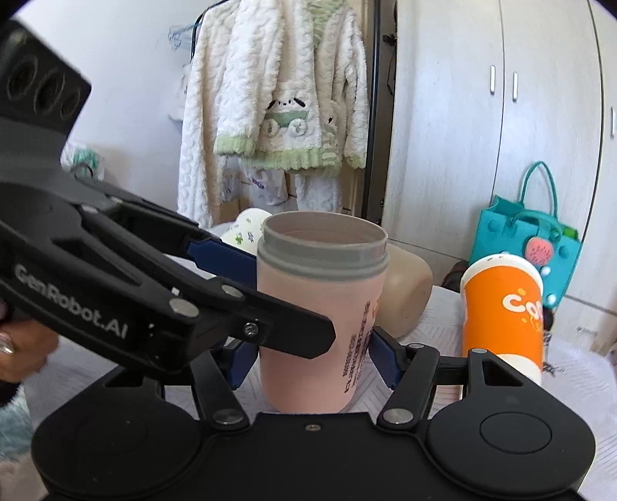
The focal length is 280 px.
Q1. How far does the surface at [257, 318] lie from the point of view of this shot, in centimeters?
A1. 8.7

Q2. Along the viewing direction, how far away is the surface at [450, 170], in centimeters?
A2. 76.1

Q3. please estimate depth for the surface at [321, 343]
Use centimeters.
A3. 10.6

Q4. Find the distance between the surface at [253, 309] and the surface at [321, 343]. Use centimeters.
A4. 3.3

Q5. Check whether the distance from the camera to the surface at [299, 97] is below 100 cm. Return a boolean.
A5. True

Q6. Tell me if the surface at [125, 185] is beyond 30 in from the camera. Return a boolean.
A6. True

